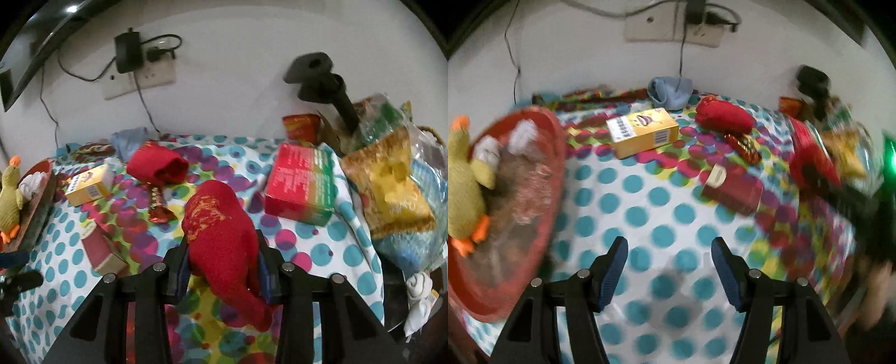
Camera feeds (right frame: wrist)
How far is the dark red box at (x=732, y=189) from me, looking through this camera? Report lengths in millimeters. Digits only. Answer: 168
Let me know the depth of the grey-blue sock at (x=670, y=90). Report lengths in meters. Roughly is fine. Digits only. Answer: 0.24
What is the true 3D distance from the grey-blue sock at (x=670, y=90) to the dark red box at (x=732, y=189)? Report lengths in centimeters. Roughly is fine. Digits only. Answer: 19
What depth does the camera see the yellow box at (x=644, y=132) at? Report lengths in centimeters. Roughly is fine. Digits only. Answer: 20
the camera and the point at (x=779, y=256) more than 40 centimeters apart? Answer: No.
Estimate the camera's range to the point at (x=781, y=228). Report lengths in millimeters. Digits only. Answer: 175
